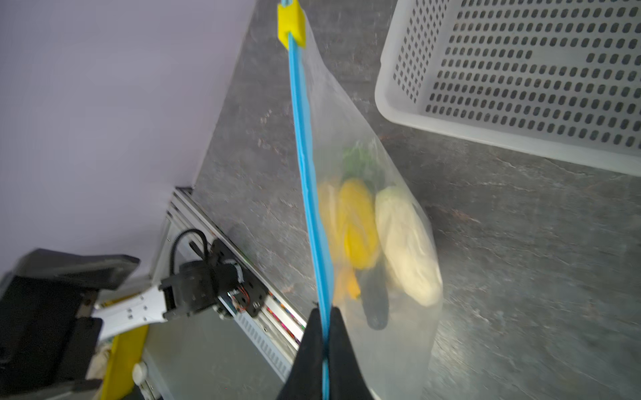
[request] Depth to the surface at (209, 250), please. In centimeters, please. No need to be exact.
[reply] roughly 56cm
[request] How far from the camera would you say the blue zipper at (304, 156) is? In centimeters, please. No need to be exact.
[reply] roughly 7cm
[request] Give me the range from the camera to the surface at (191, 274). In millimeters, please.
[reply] roughly 402mm
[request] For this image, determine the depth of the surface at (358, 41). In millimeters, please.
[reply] roughly 405mm
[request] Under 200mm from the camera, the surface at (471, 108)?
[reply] no
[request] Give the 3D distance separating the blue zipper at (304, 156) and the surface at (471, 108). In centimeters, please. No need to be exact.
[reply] roughly 33cm
